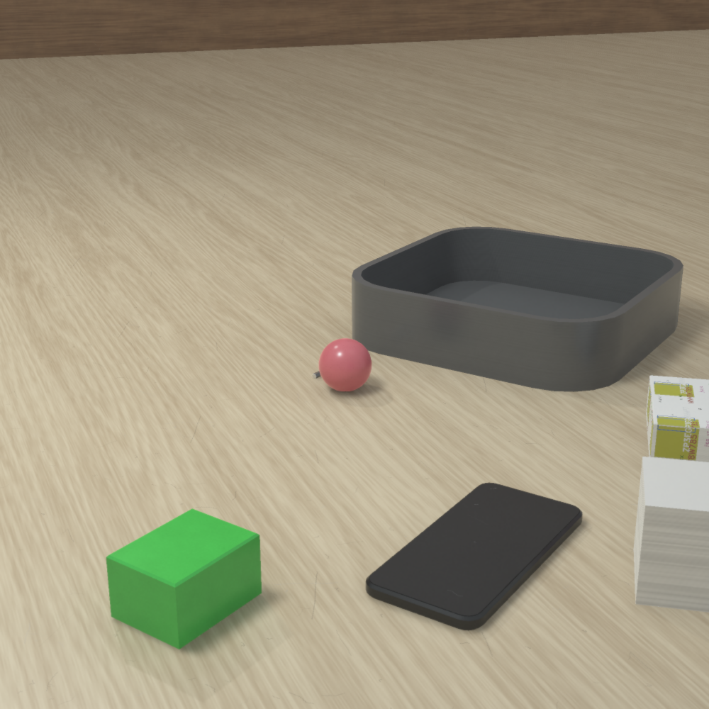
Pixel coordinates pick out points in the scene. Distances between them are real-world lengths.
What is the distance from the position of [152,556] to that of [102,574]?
67 millimetres

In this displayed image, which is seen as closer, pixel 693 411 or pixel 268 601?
pixel 268 601

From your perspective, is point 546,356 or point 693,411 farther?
point 546,356

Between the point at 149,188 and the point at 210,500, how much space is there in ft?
2.953

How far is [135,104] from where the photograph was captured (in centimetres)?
222.6

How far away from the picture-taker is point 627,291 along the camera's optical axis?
1039 millimetres

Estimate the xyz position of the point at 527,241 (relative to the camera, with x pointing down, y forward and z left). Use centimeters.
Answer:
(-10.7, 107.8, -16.3)

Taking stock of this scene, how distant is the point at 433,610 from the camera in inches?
22.49

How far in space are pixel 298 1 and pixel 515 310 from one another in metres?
2.428

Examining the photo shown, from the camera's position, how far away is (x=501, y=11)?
11.468ft

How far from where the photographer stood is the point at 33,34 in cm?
298.7

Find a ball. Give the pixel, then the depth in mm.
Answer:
(344, 364), 833 mm

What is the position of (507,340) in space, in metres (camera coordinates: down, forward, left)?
(-0.010, 0.862, -0.115)

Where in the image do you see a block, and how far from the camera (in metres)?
(184,577), 0.544 metres

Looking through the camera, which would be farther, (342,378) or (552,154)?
(552,154)

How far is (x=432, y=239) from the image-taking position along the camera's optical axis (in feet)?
3.480

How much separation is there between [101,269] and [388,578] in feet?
2.170

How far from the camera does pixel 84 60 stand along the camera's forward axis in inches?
116.08

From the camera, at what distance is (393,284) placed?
3.332 feet
